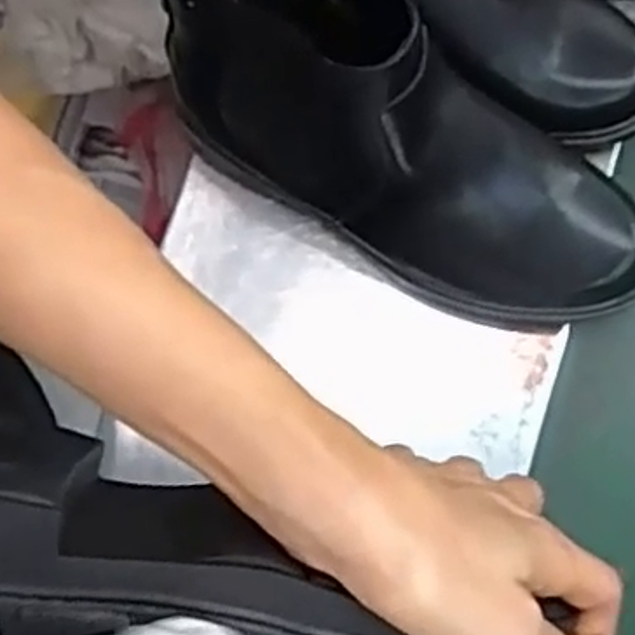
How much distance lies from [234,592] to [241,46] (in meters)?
0.268

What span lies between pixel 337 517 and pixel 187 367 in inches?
2.31

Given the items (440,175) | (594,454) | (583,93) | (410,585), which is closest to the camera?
(410,585)

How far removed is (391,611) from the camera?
29.3 cm

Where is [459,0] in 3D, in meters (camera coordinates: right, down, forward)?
(0.071, -0.158, 0.518)

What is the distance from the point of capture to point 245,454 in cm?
29.3

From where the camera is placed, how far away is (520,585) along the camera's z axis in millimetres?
301

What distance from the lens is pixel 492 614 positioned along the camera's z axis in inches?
11.56

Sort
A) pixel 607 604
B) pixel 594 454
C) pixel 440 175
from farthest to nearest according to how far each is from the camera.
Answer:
pixel 594 454 > pixel 440 175 > pixel 607 604

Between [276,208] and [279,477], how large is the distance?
32.0cm

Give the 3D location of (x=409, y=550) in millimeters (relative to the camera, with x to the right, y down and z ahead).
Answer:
(25, 64, 286)

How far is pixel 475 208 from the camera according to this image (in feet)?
1.603

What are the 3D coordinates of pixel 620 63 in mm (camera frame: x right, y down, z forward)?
(163, -137, 559)

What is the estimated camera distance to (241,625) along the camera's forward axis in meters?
0.310

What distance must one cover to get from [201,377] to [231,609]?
7.1 cm

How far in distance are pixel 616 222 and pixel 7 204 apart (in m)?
0.348

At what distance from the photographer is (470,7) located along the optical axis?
52.0cm

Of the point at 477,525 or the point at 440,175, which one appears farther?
the point at 440,175

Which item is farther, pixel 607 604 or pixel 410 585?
pixel 607 604

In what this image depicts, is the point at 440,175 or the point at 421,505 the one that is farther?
the point at 440,175

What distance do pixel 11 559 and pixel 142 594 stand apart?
39 mm

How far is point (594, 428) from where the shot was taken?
0.607 m

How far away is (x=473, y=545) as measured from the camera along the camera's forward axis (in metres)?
0.296
